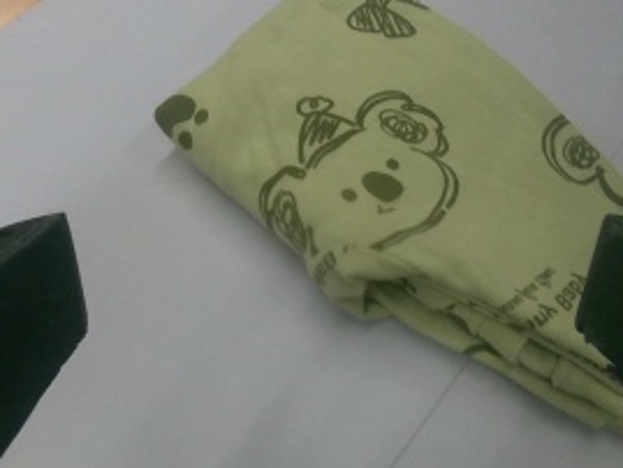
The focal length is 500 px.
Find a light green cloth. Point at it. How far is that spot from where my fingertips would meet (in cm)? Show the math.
Where the fingertips would meet: at (318, 256), depth ≈ 10.8 cm
Light green cloth: at (369, 130), depth ≈ 20.4 cm
Ahead = object depth − fingertip depth = 20.4 − 10.8 = 9.6 cm
Right of the fingertips ≈ 2.5 cm
Down from the fingertips ≈ -5.5 cm
Straight-line distance = √(ahead² + right² + down²) = √(9.6² + 2.5² + (-5.5)²) = 11.3 cm
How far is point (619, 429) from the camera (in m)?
0.180
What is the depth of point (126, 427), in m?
0.190
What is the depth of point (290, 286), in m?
0.213
